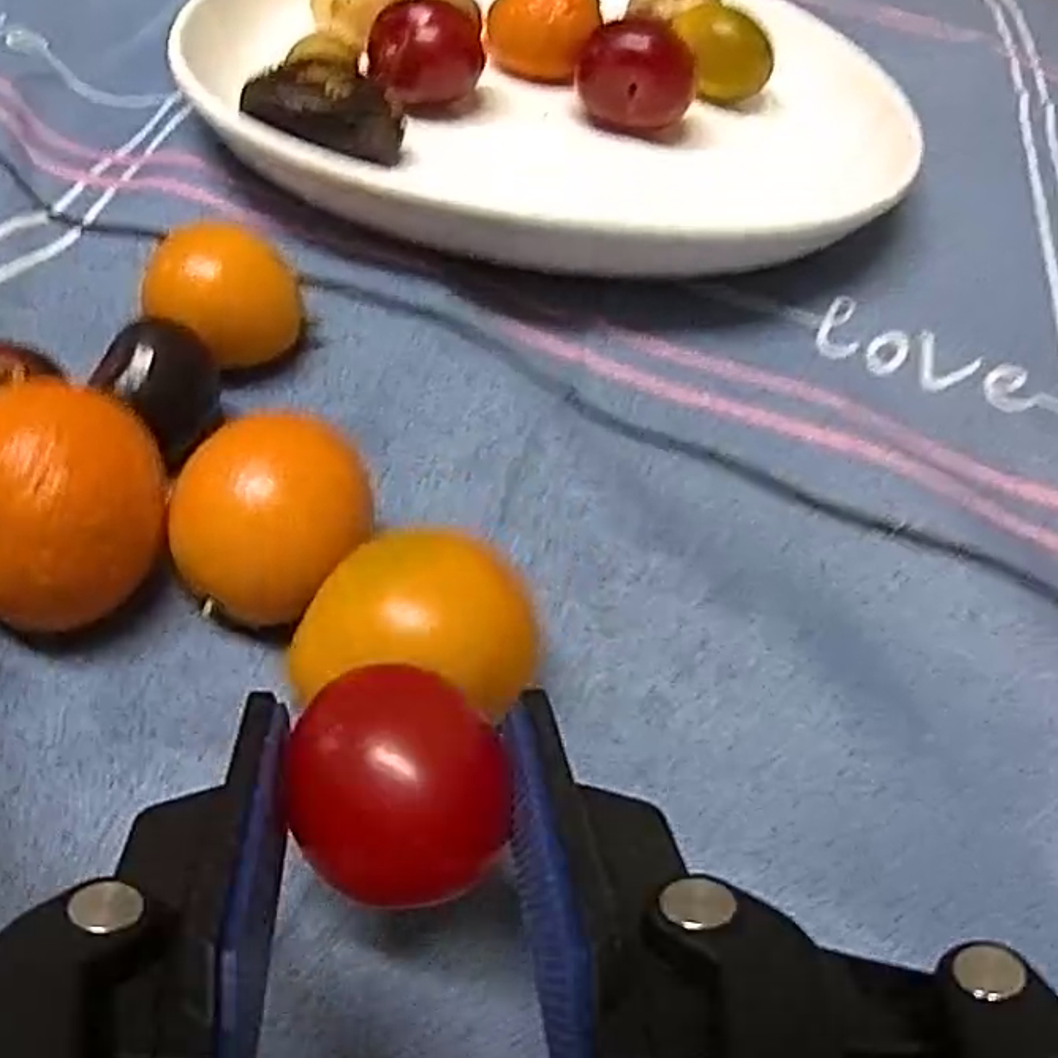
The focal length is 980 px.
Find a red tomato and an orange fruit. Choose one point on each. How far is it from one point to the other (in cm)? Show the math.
Red tomato: pixel (394, 774), depth ≈ 10.7 cm
Orange fruit: pixel (51, 475), depth ≈ 15.8 cm
Difference in the image plane ≈ 6.8 cm
Depth difference = 15.8 − 10.7 = 5.1 cm
Distance = √(difference in the image plane² + depth difference²) = √(6.8² + 5.1²) = 8.5 cm
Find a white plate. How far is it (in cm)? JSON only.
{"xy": [824, 168], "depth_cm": 29.0}
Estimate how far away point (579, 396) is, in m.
0.226
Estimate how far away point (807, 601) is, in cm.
18.4
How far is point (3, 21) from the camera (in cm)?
35.1
